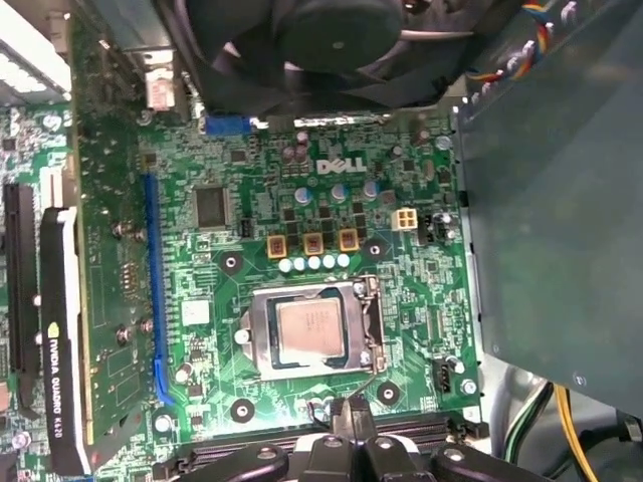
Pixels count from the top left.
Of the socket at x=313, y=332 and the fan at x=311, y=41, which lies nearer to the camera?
The fan
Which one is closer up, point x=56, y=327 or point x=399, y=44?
Point x=56, y=327
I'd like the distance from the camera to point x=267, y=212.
20.7 cm
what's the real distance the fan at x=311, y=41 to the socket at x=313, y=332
13.3 cm
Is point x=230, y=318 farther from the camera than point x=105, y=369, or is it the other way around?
Point x=230, y=318
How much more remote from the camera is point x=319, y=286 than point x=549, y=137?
4.8 cm
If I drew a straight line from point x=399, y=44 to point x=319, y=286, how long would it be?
11.4 cm
